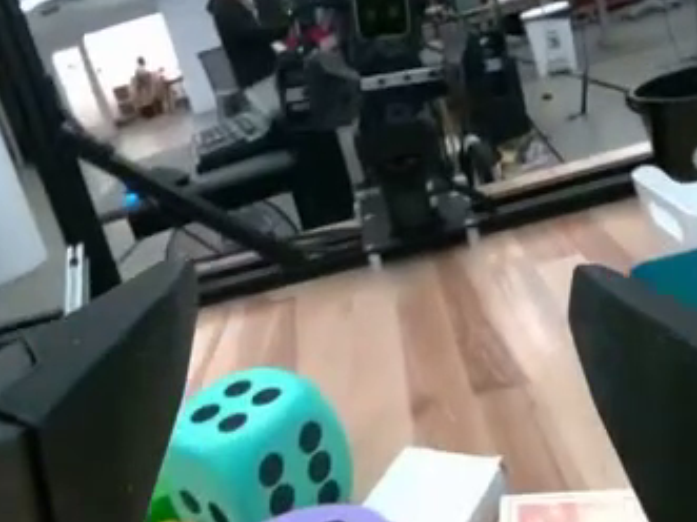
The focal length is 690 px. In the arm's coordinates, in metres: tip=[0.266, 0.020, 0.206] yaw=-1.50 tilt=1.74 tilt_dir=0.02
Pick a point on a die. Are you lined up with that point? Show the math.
Die: at (257, 455)
Spot straight below the gripper: below the image
Error right in the image ≈ -0.087 m
Error up in the image ≈ 0.209 m
Image right, in the arm's axes = (cos(yaw), sin(yaw)) = (cos(-1.50), sin(-1.50)) = (0.071, -0.997)
Image up, in the arm's axes = (-sin(yaw), cos(yaw)) = (0.997, 0.071)
Move = error right × image right + error up × image up = -0.087 × (0.071, -0.997) + 0.209 × (0.997, 0.071) = (0.202, 0.102) m
New position = tip + move = (0.266, 0.020) + (0.202, 0.102) = (0.468, 0.122) m
Distance to move = √(0.202² + 0.102²) = 0.226 m
Lined up (within 0.02 m)? 0.226 ≥ 0.02, so no
